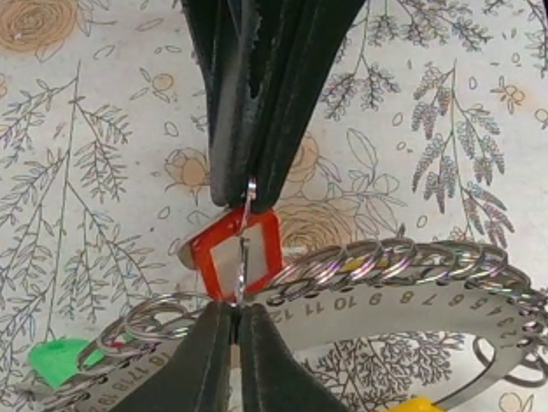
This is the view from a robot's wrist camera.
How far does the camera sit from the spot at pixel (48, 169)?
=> It's 0.274 m away.
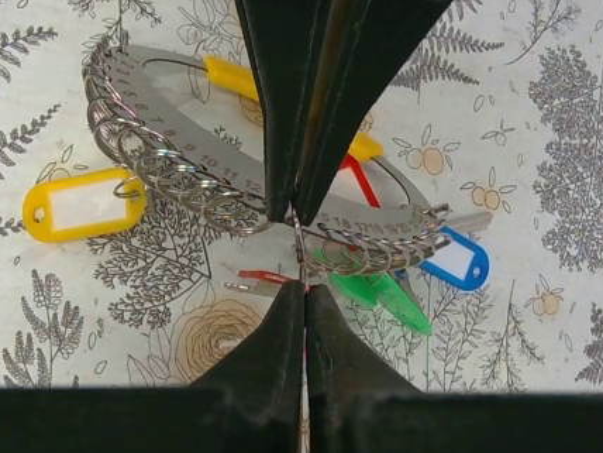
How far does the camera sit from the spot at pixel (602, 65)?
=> It's 0.299 m away.
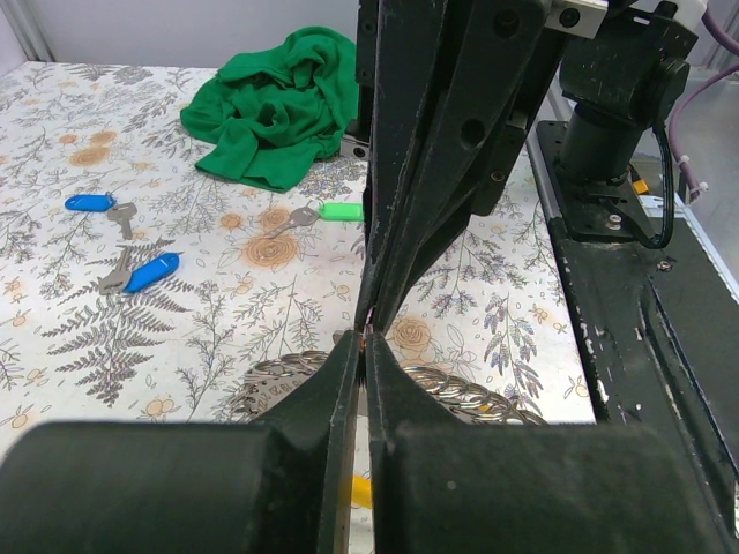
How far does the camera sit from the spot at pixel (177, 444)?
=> It's 0.033 m away.
